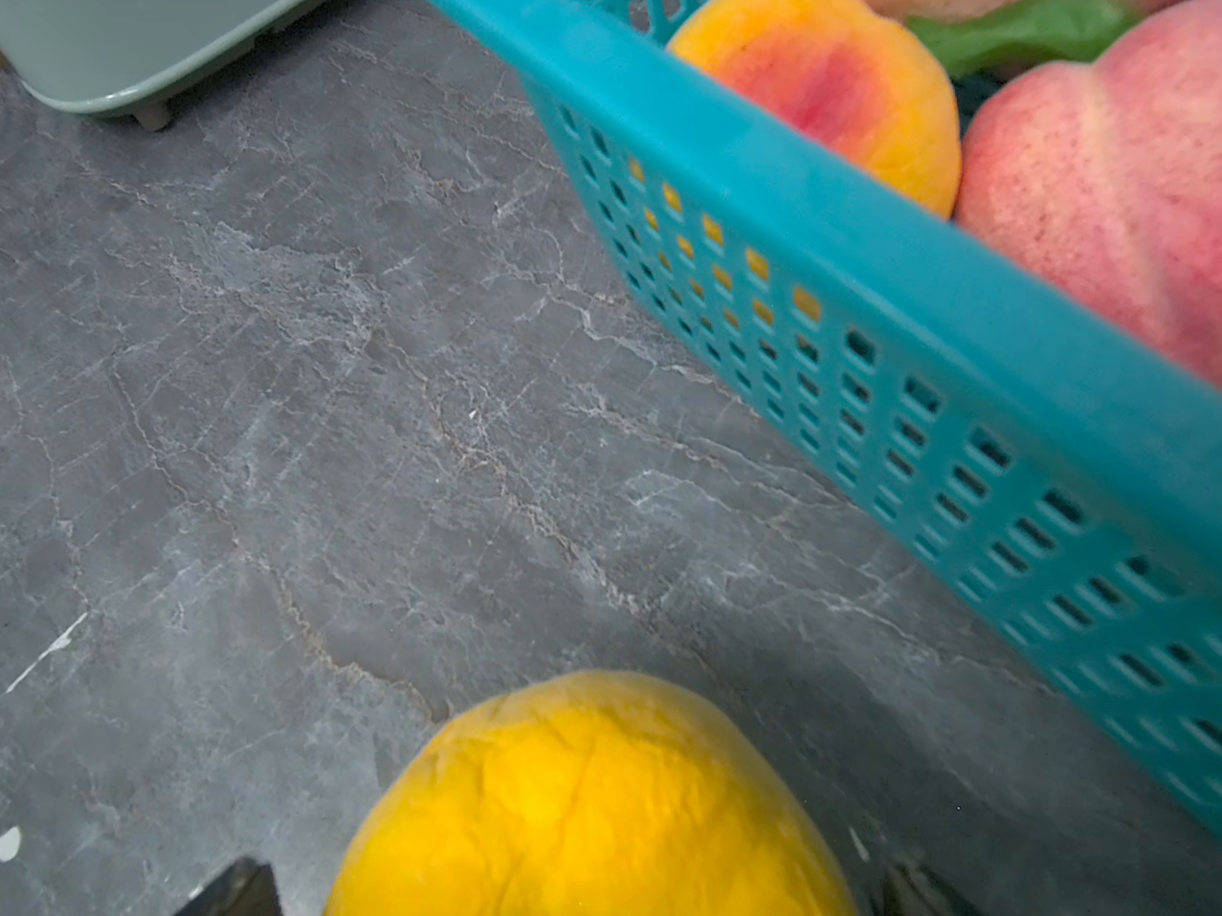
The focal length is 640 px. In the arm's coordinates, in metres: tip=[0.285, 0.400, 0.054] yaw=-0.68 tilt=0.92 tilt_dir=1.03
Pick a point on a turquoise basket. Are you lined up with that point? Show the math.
Turquoise basket: at (1193, 516)
Going straight down, the gripper lands at: (581, 826)
Error right in the picture ≈ 0.055 m
Error up in the picture ≈ 0.021 m
Picture right, in the arm's axes = (cos(yaw), sin(yaw)) = (cos(-0.68), sin(-0.68)) = (0.778, -0.629)
Picture up, in the arm's axes = (-sin(yaw), cos(yaw)) = (0.629, 0.778)
Move = error right × picture right + error up × picture up = 0.055 × (0.778, -0.629) + 0.021 × (0.629, 0.778) = (0.056, -0.018) m
New position = tip + move = (0.285, 0.400) + (0.056, -0.018) = (0.341, 0.382) m
Distance to move = √(0.056² + (-0.018)²) = 0.059 m
Lined up (within 0.02 m)? 0.059 ≥ 0.02, so no
